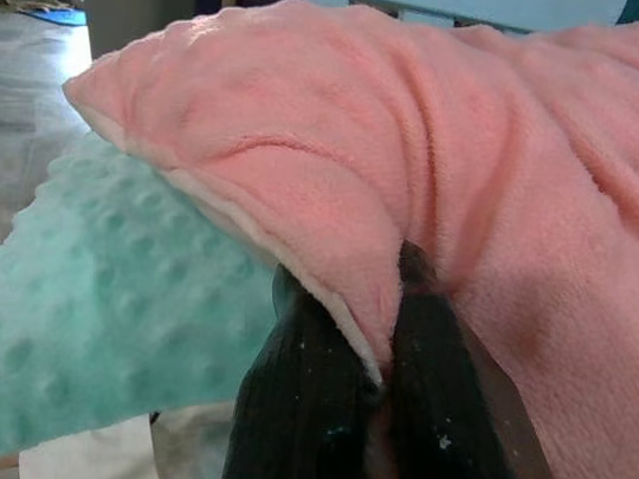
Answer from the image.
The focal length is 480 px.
Tell me whether the point at (475, 54) is closer to the camera than the point at (269, 78). no
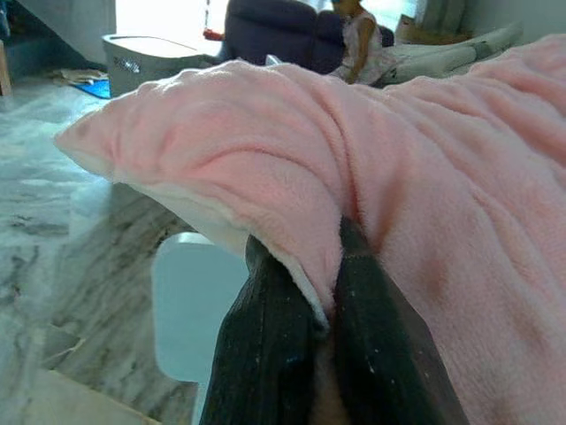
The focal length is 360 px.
Tell me whether the point at (317, 222) is closer to the camera than the point at (114, 382). yes
